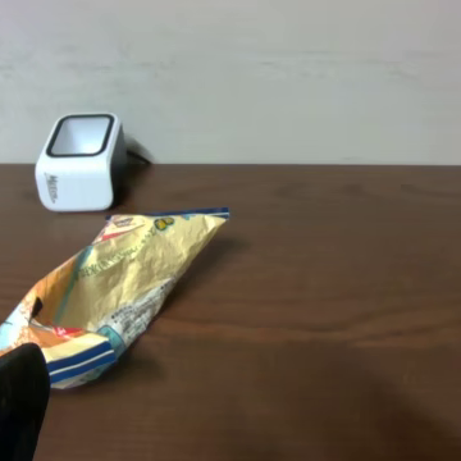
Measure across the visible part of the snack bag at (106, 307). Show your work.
Physical size ≈ 7.7 cm
Edge pixels: (68, 261), (133, 339)
Size in pixels = sqrt((133 - 68)^2 + (339 - 261)^2) = 102 px
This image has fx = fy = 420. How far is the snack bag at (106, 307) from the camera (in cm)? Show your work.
Depth = focal length * physical size / size in pixels = 420 * 7.7 / 102 = 31.7 cm
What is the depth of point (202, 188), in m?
0.543
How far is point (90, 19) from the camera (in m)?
0.529
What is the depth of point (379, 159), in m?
0.601
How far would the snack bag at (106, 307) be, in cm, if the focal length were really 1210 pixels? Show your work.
Depth = focal length * physical size / size in pixels = 1210 * 7.7 / 102 = 91.3 cm
